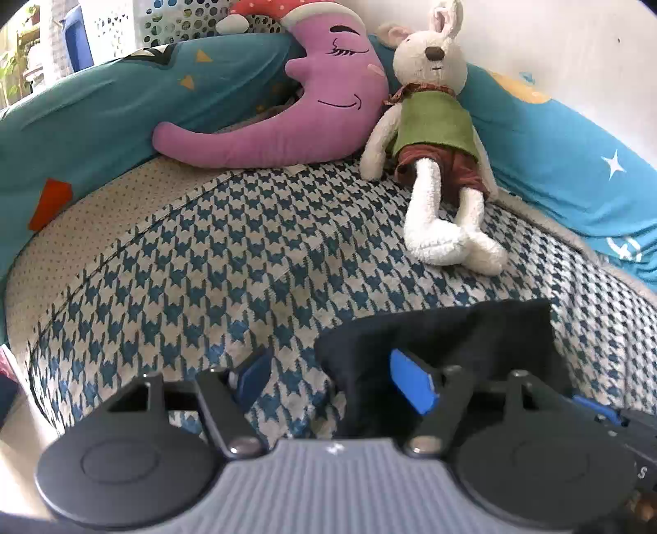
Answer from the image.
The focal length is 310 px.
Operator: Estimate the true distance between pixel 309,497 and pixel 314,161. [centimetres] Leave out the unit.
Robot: 35.8
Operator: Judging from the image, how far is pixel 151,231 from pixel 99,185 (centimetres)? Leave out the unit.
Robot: 9.1
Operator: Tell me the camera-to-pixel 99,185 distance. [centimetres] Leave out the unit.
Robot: 23.5
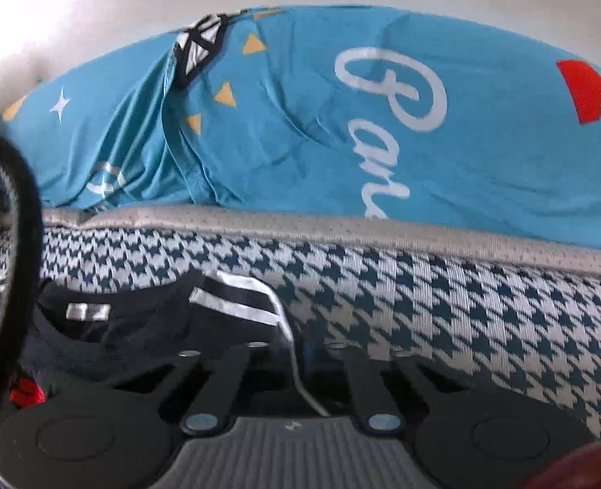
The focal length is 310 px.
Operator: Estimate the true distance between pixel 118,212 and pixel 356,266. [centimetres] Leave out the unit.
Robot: 23.9
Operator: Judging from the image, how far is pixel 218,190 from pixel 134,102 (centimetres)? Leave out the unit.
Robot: 11.9
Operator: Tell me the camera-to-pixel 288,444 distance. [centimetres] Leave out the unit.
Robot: 4.9
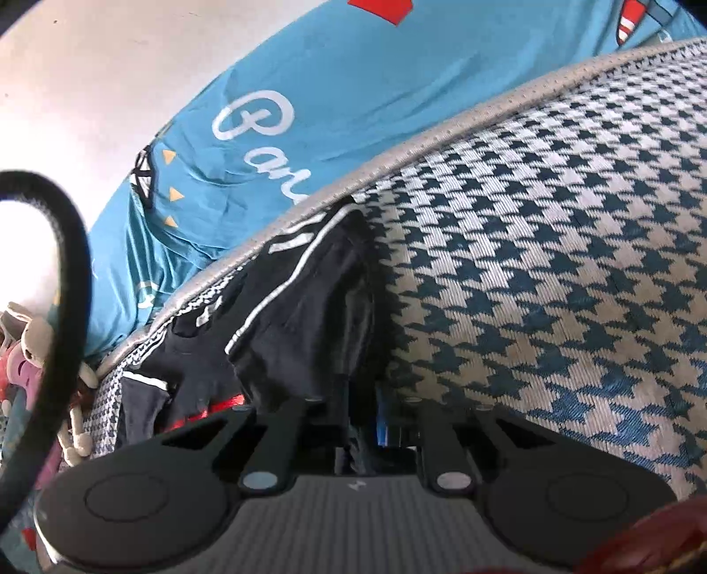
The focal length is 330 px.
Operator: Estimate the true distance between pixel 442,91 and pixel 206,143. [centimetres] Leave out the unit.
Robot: 23.8
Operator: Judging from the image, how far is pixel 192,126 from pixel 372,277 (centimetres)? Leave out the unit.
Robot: 26.3
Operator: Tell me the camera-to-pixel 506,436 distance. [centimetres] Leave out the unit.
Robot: 6.9
